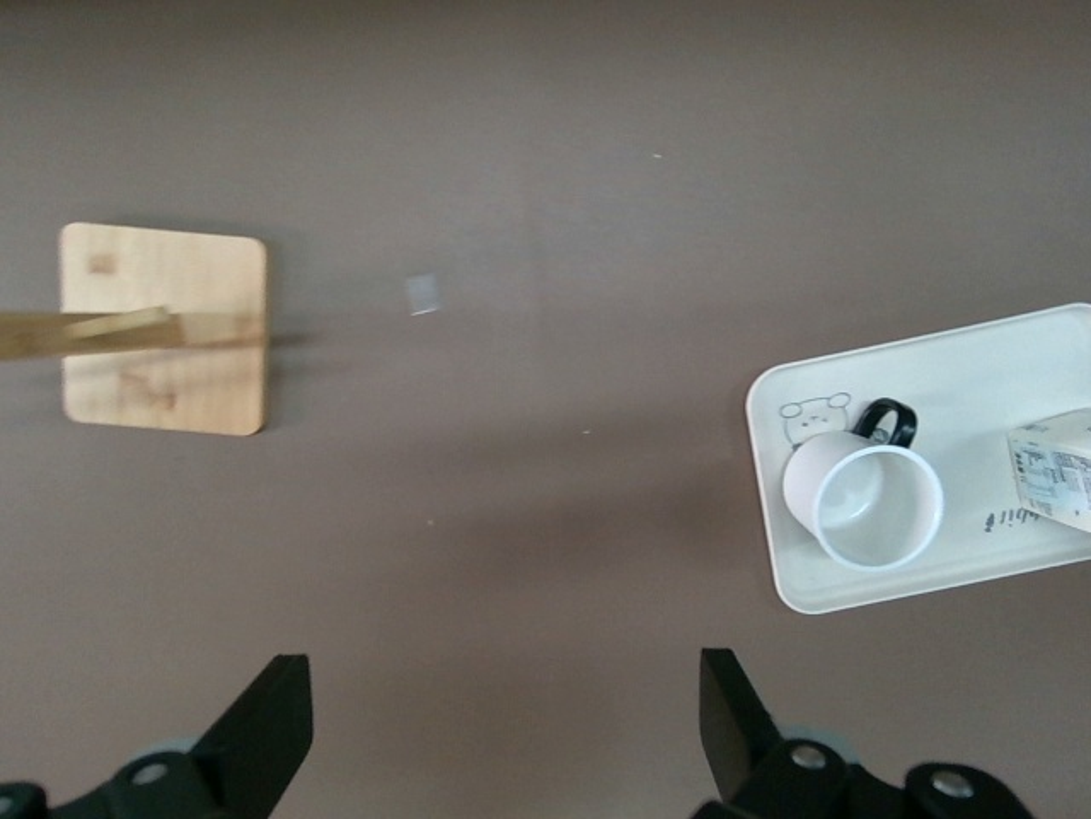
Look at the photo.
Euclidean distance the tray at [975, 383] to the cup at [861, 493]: 13.1 cm
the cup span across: 9.6 cm
